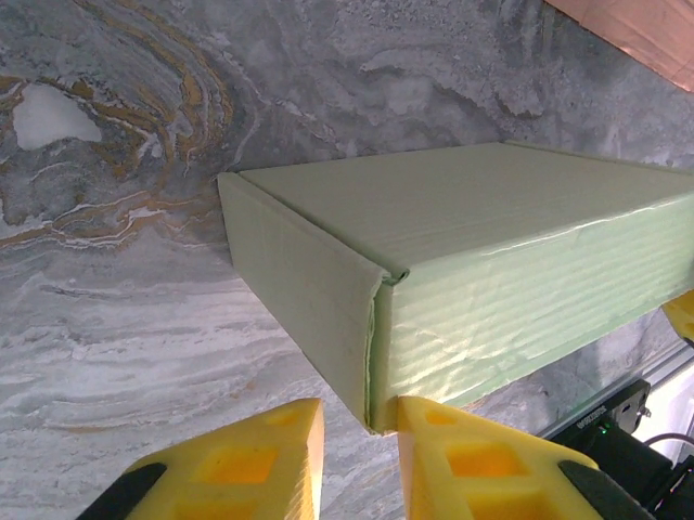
**Question:** What's the range from the camera to the box at pixel column 477, row 250? Tell me briefly.
**Answer:** The estimated depth of the box at pixel column 477, row 250 from the camera is 93mm.

**Question:** What's the range from the camera to point column 236, row 38? Tell me briefly.
**Answer:** The estimated depth of point column 236, row 38 from the camera is 144mm.

**Question:** What's the range from the camera to point column 521, row 80? Tell me briefly.
**Answer:** The estimated depth of point column 521, row 80 from the camera is 219mm.

**Question:** What's the range from the camera to point column 328, row 442? Tell me briefly.
**Answer:** The estimated depth of point column 328, row 442 from the camera is 233mm.

